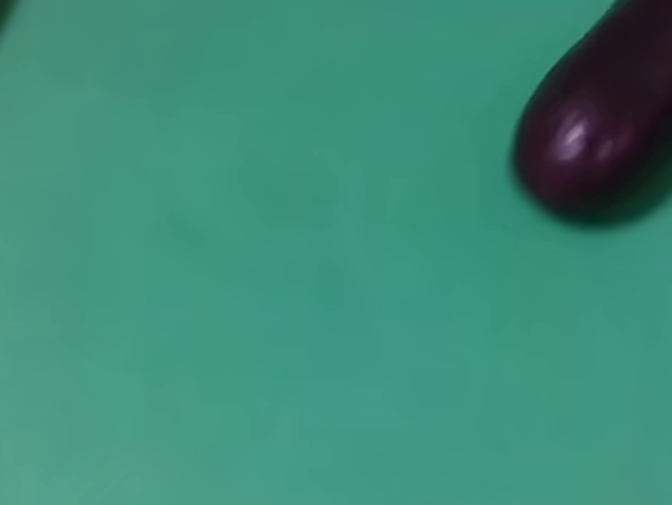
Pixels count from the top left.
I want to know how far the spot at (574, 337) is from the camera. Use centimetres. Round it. 39 centimetres.
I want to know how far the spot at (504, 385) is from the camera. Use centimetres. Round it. 38 centimetres.
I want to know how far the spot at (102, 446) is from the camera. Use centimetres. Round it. 38 centimetres.
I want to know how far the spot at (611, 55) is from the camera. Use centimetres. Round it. 38 centimetres.
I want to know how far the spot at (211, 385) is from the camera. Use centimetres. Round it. 38 centimetres.
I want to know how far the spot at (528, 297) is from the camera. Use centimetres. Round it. 39 centimetres.
